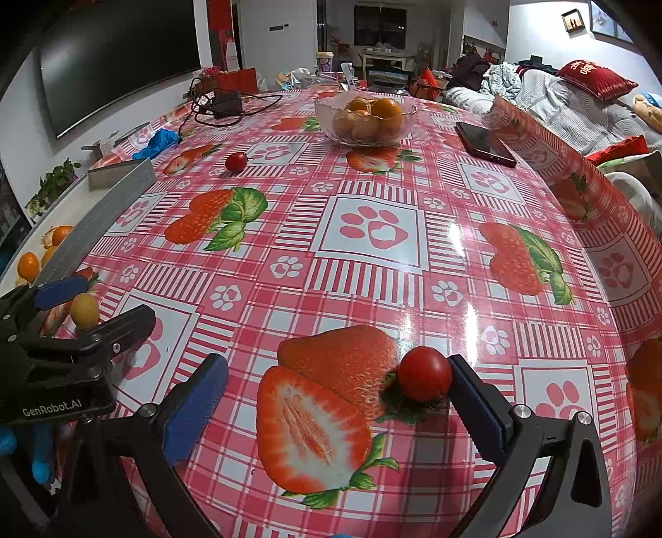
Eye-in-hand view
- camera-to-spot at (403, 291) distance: 0.14 metres
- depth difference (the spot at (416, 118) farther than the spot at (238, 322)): 0.25 metres
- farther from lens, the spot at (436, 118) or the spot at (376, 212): The spot at (436, 118)
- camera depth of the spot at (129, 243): 0.17 metres
